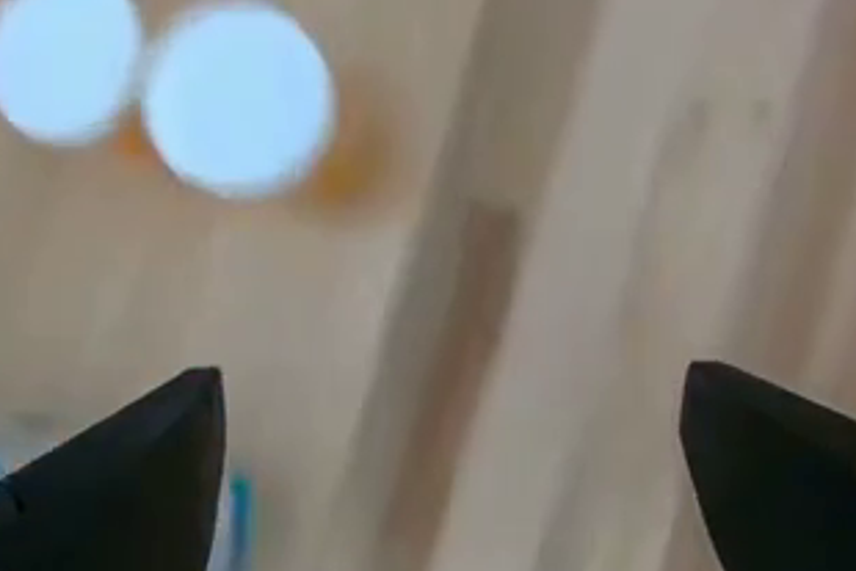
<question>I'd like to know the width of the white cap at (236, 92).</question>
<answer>0.046 m</answer>
